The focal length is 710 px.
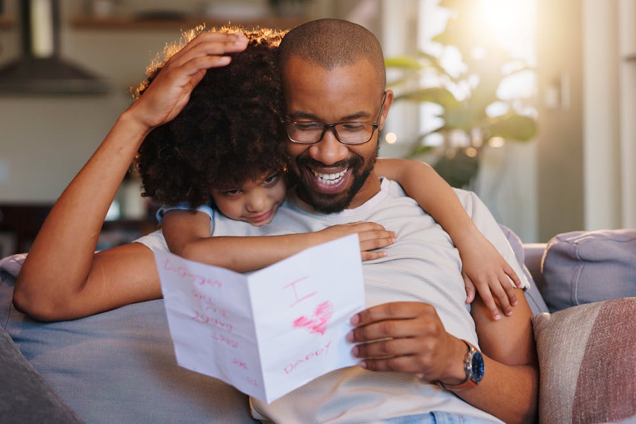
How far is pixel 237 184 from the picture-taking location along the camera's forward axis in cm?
129

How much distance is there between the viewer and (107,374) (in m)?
1.28

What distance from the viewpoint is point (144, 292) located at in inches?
52.4

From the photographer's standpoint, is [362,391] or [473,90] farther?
[473,90]

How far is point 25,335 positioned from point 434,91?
85.7 inches

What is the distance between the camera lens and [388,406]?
1125 millimetres

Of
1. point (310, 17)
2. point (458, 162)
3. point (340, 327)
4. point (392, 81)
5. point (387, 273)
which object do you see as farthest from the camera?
point (310, 17)

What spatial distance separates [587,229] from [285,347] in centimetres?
193

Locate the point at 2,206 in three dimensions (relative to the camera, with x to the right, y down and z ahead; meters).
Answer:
(-2.39, -0.04, 5.36)

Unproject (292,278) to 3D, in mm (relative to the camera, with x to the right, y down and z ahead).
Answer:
(-33, 84, 895)

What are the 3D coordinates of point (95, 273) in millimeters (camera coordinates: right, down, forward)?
(-400, 110, 1271)

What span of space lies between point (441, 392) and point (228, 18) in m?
5.17

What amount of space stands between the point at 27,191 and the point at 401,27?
3449 millimetres

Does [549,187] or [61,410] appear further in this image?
[549,187]

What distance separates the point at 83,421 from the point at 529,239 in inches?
103

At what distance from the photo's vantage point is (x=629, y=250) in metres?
1.46

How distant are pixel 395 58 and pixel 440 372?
2243 mm

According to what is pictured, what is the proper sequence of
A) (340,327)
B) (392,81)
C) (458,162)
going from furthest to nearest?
(392,81), (458,162), (340,327)

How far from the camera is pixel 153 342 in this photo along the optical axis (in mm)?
1312

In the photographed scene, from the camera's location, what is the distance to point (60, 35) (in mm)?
6027

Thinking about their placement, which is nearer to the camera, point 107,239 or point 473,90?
point 473,90

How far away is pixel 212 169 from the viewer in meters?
1.28

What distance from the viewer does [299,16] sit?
19.7ft
